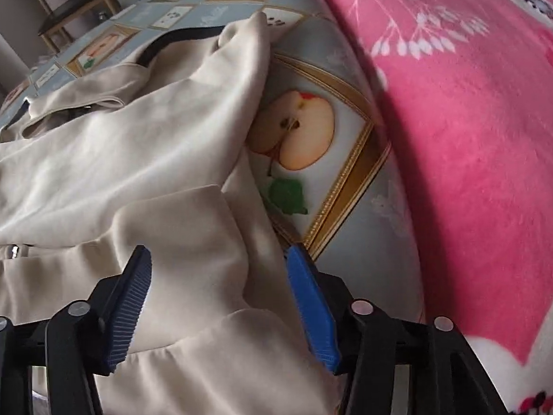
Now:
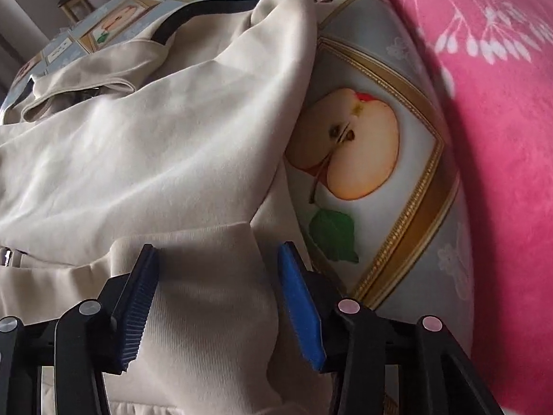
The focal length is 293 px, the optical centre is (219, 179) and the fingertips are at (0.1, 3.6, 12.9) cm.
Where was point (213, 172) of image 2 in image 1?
[192, 159]
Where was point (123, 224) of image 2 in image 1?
[123, 204]
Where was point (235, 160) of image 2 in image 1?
[208, 149]
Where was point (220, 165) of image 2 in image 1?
[197, 154]
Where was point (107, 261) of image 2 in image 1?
[110, 235]
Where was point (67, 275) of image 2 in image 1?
[77, 252]
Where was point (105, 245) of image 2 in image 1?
[108, 222]
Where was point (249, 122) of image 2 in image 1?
[218, 122]
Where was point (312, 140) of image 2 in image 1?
[267, 131]
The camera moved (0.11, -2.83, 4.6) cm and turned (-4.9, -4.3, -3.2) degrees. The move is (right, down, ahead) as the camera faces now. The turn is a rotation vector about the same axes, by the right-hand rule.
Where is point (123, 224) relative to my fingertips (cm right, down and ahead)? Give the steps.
Match in image 1: (123, 204)
Lens distortion: small
Corrected for the turn = (123, 204) rotated by (4.9, 4.3, 3.2) degrees = (147, 174)
Shift in y = 174 - 224 = -50 px
Pixels from centre = 174 - 179 = -5 px
Depth = (focal length * move down - pixels from centre * move ahead) / shift = (293 * (-2.83) - (-5) * 4.6) / (-50) = (-829.19 - (-23)) / (-50) = -806.19 / (-50) = 16.1 cm
Right of the camera ~ -5.5 cm
Down from the camera ~ 2.6 cm
From the fingertips = (right, down, depth) - fingertips = (-5.5, 2.6, 16.1) - (0.1, 3.6, 12.9) = (-5.6, -1.0, 3.2) cm
Between the fingers? no
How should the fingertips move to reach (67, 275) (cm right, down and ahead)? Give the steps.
Match in image 1: (77, 252)
Lens distortion: too large to triangulate
Depth by eye ~ 15.6 cm
Right of the camera ~ -9.4 cm
Down from the camera ~ 5.9 cm
From the fingertips = (right, down, depth) - fingertips = (-9.4, 5.9, 15.6) - (0.1, 3.6, 12.9) = (-9.5, 2.3, 2.7) cm
Between the fingers? no
